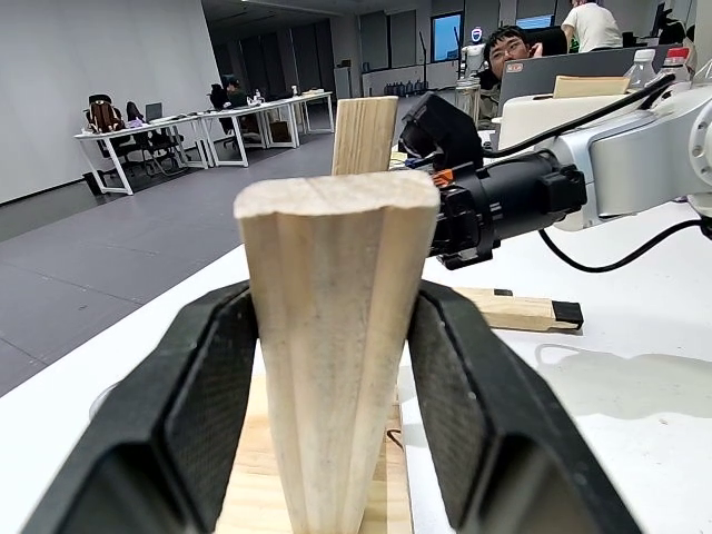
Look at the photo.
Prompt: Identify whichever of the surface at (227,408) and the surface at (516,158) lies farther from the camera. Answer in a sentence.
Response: The surface at (516,158) is farther.

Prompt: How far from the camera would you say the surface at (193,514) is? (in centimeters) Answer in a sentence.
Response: The surface at (193,514) sits about 6.1 centimetres away.

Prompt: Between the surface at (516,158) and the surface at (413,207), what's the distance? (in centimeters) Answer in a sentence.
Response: The distance is about 20.0 centimetres.

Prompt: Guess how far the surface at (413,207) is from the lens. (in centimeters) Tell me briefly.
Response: Maybe 7.0 centimetres.

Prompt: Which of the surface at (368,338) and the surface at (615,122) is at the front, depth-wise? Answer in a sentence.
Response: That's the surface at (368,338).

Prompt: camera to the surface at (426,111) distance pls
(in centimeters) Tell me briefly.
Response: 23.1 centimetres or so.

